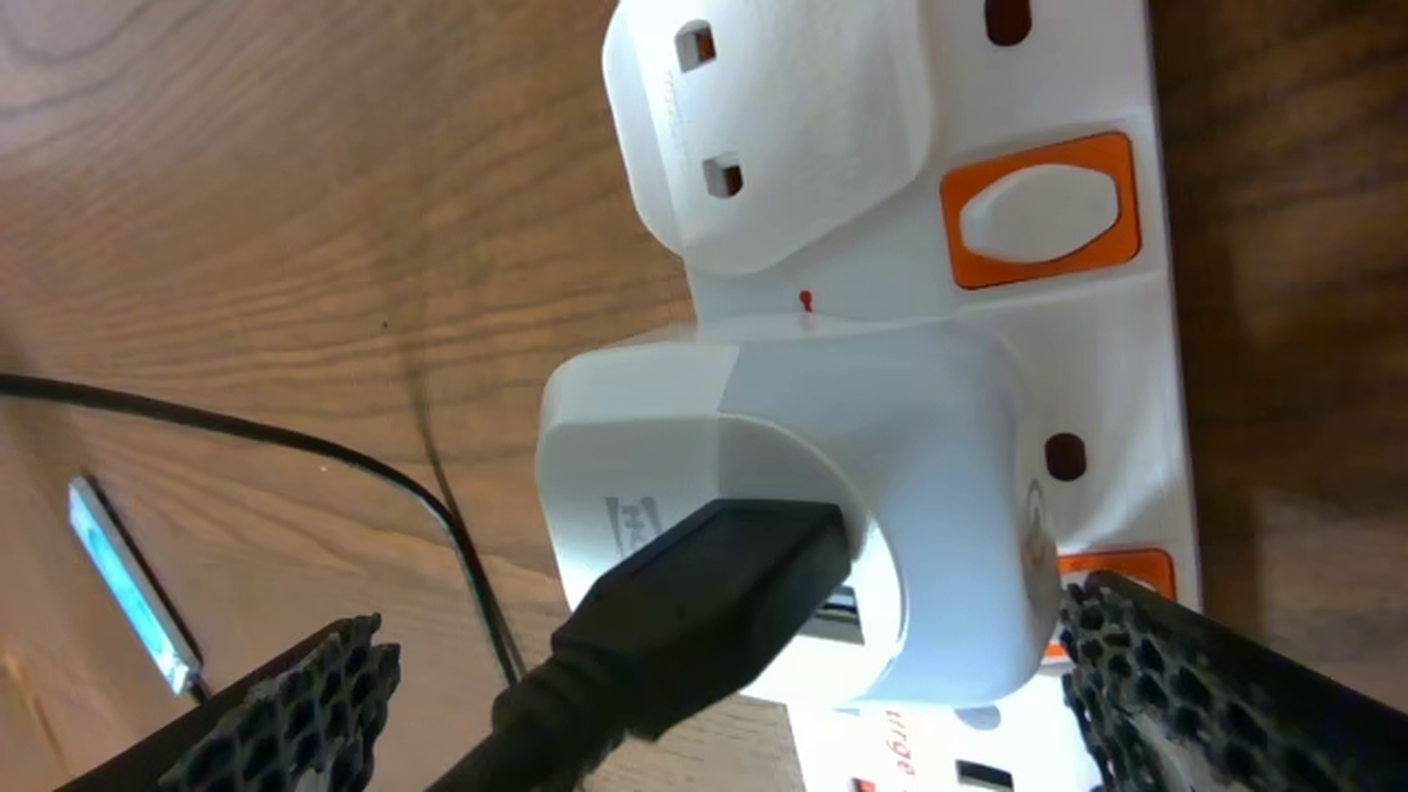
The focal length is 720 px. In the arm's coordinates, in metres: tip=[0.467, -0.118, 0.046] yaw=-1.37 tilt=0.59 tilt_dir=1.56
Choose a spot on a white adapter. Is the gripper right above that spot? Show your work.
White adapter: pixel (896, 179)
Where the gripper would land: (859, 493)
Error right in the image ≈ 0.013 m
Error up in the image ≈ 0.061 m
Image right, in the arm's axes = (cos(yaw), sin(yaw)) = (cos(-1.37), sin(-1.37)) = (0.199, -0.980)
Image up, in the arm's axes = (-sin(yaw), cos(yaw)) = (0.980, 0.199)
Move = error right * image right + error up * image up = 0.013 * (0.199, -0.980) + 0.061 * (0.980, 0.199) = (0.062, -0.001) m
Target = tip + move = (0.467, -0.118) + (0.062, -0.001) = (0.529, -0.119) m
Length of the move = sqrt(0.062^2 + (-0.001)^2) = 0.062 m
Lined up (within 0.02 m)? 0.062 >= 0.02, so no
